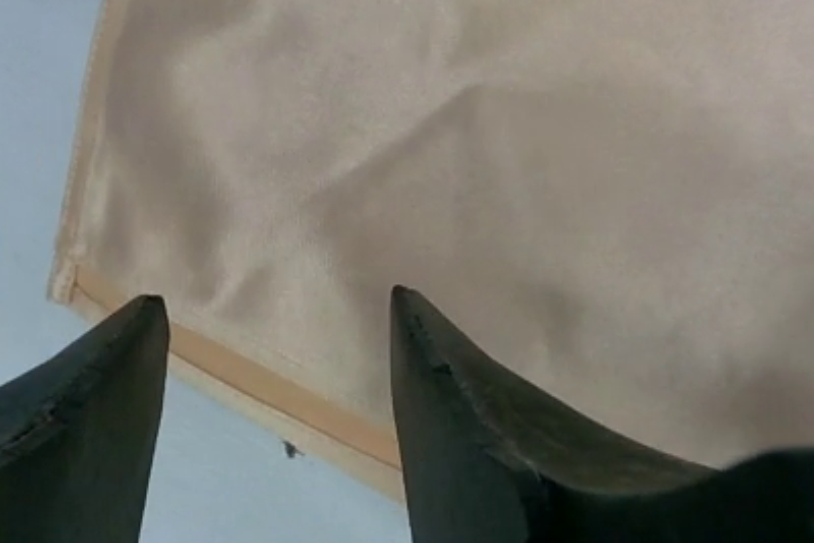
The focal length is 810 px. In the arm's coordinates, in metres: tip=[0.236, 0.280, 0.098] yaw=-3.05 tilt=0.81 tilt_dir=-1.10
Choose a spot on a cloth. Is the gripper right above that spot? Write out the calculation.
Cloth: at (538, 19)
Going straight down, the gripper lands at: (384, 244)
Error right in the image: about 0.039 m
Error up in the image: about 0.058 m
Image right, in the arm's axes = (cos(yaw), sin(yaw)) = (cos(-3.05), sin(-3.05)) = (-0.996, -0.091)
Image up, in the arm's axes = (-sin(yaw), cos(yaw)) = (0.091, -0.996)
Move = error right * image right + error up * image up = 0.039 * (-0.996, -0.091) + 0.058 * (0.091, -0.996) = (-0.034, -0.061) m
Goal = tip + move = (0.236, 0.280) + (-0.034, -0.061) = (0.202, 0.219) m
Length of the move = sqrt((-0.034)^2 + (-0.061)^2) = 0.070 m
Lined up (within 0.02 m)? 0.070 >= 0.02, so no
